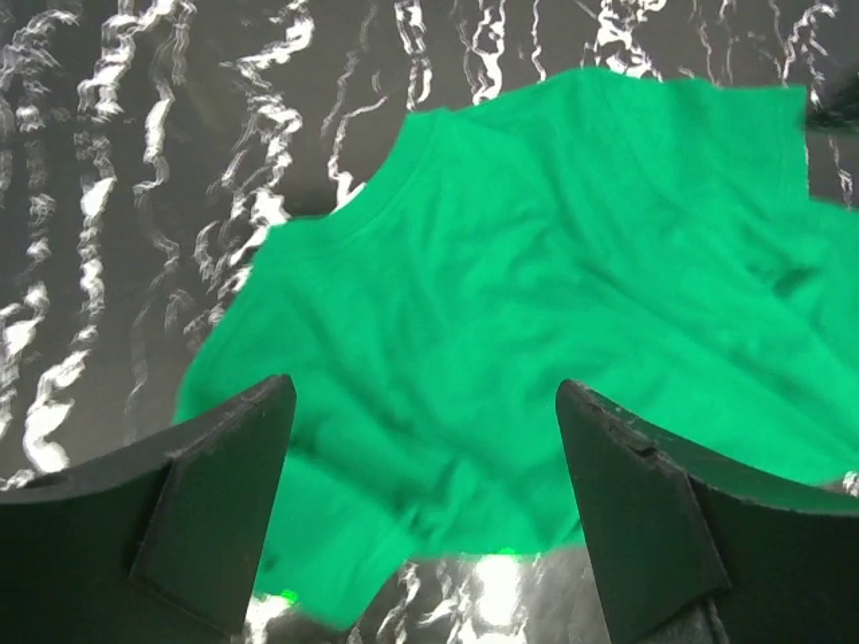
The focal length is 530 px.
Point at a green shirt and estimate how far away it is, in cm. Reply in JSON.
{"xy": [537, 269], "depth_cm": 37.3}
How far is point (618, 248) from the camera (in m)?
0.380
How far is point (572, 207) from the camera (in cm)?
38.5
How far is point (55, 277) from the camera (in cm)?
36.2
